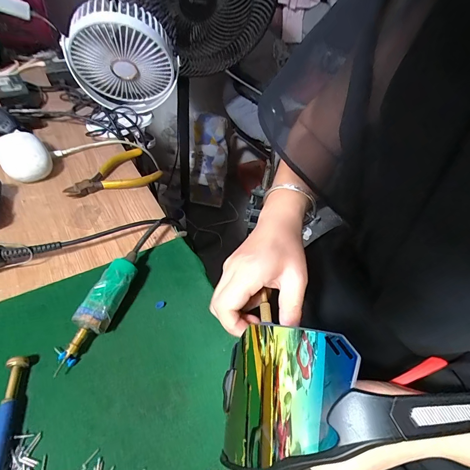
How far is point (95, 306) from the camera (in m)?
0.251
